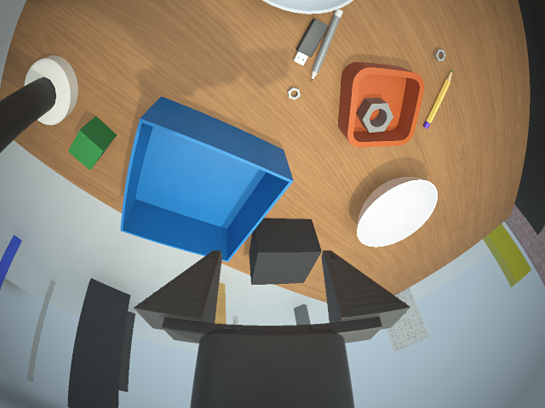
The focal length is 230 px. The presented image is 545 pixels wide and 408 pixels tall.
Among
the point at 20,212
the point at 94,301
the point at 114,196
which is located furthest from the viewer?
the point at 94,301

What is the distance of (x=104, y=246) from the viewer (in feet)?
4.430

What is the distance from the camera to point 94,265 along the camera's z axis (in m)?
1.508

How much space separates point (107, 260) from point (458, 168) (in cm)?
209.4

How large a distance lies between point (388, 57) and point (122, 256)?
186.2 cm

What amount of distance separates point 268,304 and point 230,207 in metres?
2.197

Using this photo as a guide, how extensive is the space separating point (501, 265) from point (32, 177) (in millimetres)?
3113

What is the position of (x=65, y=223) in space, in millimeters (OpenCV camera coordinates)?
(-1456, 135, 1140)

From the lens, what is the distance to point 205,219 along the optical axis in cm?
35.5

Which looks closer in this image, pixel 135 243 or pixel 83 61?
pixel 83 61

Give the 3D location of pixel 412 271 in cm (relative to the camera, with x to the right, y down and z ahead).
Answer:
(47.1, 22.8, 64.9)

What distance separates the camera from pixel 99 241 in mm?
1307

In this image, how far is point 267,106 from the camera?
24.6 centimetres

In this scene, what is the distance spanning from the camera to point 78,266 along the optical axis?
1.506 metres

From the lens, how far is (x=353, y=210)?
38.8 centimetres

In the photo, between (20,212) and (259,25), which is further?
(20,212)

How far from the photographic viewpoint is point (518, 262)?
2.657ft
